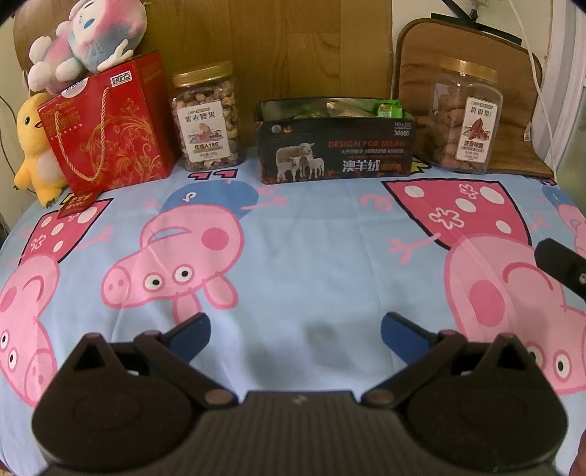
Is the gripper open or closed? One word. Open
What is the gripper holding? The gripper isn't holding anything.
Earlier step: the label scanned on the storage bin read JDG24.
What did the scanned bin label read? JDG24
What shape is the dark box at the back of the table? Rectangular, with an open top
What's the spatial distance between the pecan jar at pixel (465, 117) and the spot at pixel (476, 55) (cm)? 20.7cm
what is the distance from camera to the black open box at pixel (335, 150) minus the distance to the Peppa Pig tablecloth at pixel (311, 238)
I need it in cm. 4.5cm
